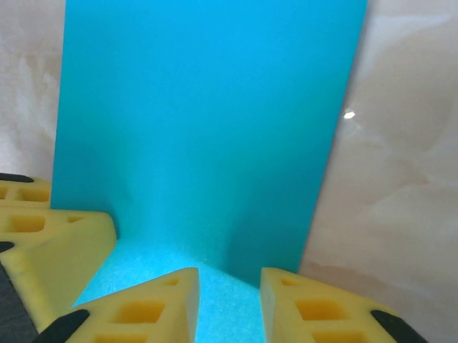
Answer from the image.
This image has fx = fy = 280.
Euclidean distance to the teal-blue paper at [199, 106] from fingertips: 5.8 cm.
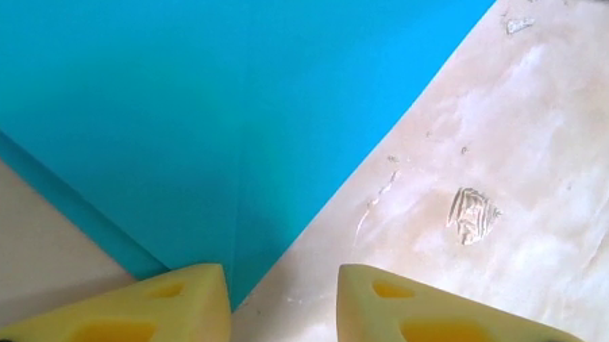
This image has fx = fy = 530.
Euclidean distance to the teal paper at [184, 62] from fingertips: 4.3 cm.
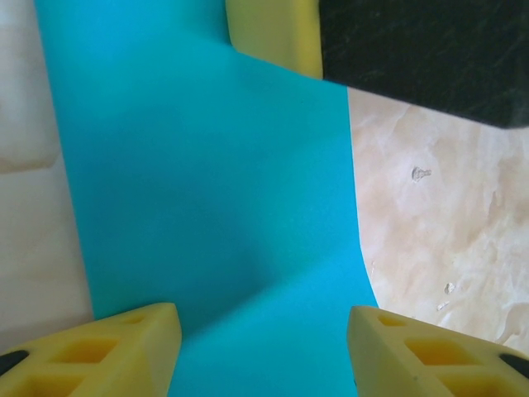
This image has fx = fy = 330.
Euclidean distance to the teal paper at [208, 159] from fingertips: 4.8 cm.
